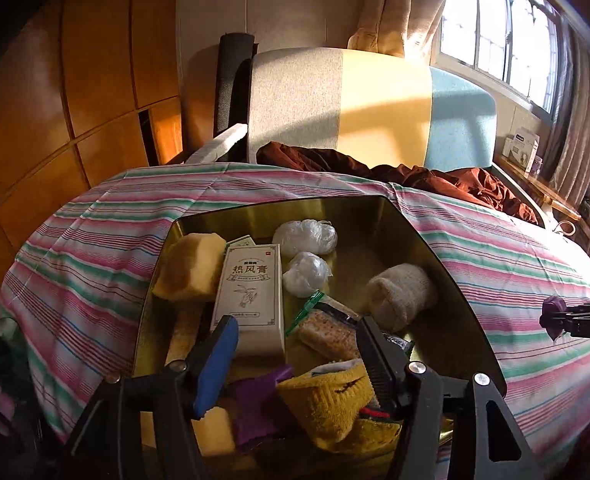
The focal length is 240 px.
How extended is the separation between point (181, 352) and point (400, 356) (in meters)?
0.174

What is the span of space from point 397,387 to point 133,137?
1192 millimetres

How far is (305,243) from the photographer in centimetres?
26.2

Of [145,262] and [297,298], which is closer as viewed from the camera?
[297,298]

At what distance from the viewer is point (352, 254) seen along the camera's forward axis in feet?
0.954

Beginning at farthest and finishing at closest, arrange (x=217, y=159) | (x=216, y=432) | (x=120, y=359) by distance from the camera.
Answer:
1. (x=217, y=159)
2. (x=120, y=359)
3. (x=216, y=432)

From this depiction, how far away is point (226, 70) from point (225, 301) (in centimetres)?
113.2

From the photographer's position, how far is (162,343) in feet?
0.583

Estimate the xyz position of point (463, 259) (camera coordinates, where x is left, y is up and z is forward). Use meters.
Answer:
(-0.249, -0.024, 0.285)

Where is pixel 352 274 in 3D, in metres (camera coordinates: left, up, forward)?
(-0.067, -0.039, 0.266)

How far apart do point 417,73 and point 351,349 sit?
105.4 centimetres

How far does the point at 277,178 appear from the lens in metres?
0.447

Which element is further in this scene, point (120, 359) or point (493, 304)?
point (493, 304)

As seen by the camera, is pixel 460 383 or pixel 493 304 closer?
pixel 460 383

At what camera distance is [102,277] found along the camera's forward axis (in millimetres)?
258

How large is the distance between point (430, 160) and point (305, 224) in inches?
34.75

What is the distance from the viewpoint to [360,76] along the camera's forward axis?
759mm

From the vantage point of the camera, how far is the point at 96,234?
1.109 ft

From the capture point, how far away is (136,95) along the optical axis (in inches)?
29.14

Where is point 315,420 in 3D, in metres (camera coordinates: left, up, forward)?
(-0.012, -0.102, 0.105)

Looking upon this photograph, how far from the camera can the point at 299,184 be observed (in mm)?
430

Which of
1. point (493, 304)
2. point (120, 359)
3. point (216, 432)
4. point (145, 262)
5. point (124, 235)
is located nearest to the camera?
point (216, 432)

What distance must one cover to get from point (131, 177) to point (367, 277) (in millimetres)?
636
